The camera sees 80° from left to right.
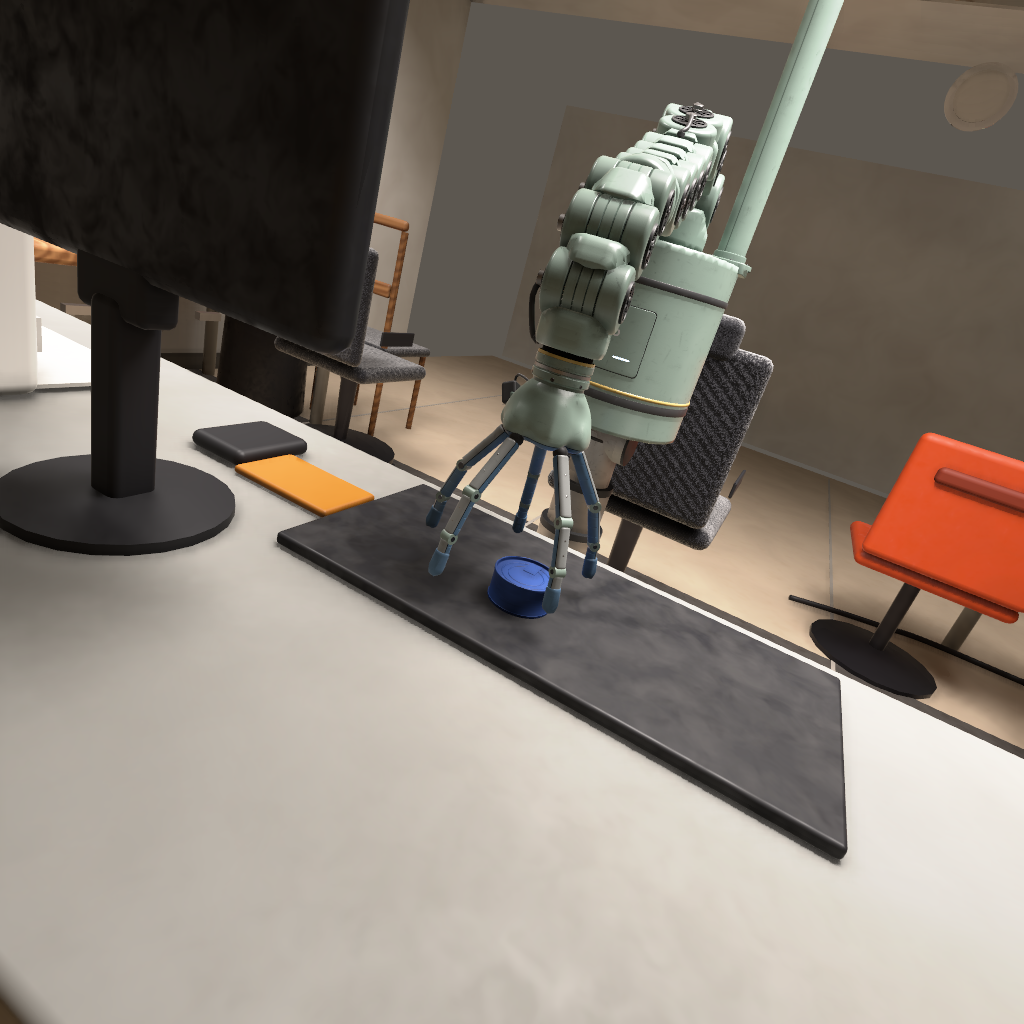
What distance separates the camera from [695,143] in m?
0.818

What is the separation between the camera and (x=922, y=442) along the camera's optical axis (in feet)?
6.755

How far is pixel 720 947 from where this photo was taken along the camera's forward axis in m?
0.376

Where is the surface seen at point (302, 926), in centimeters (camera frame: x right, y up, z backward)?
(-11.2, -22.2, -32.4)

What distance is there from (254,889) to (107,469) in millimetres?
459

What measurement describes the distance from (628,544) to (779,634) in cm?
93.1

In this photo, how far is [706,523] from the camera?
1.721 m

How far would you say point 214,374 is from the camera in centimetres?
367.1

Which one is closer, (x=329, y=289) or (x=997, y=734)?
(x=329, y=289)

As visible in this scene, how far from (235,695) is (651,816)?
1.071 feet

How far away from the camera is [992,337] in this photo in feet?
17.424

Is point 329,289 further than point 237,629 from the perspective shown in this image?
No

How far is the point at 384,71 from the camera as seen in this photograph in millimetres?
400

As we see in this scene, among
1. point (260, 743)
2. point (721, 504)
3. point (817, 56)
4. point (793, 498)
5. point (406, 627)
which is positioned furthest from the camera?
point (793, 498)

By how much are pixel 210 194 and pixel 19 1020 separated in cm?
51.1

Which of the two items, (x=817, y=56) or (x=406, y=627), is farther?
(x=817, y=56)

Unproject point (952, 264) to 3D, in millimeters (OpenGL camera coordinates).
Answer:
(3870, 2174, -5317)

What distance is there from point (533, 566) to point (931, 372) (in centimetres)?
635.7

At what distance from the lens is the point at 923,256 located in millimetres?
5395

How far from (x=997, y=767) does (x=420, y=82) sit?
511.9 cm

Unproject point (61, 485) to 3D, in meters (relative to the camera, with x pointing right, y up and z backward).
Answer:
(-0.462, 0.027, -0.621)

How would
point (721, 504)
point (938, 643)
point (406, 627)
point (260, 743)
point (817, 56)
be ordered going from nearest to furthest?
point (260, 743) < point (406, 627) < point (817, 56) < point (721, 504) < point (938, 643)

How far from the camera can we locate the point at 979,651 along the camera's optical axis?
9.612 ft
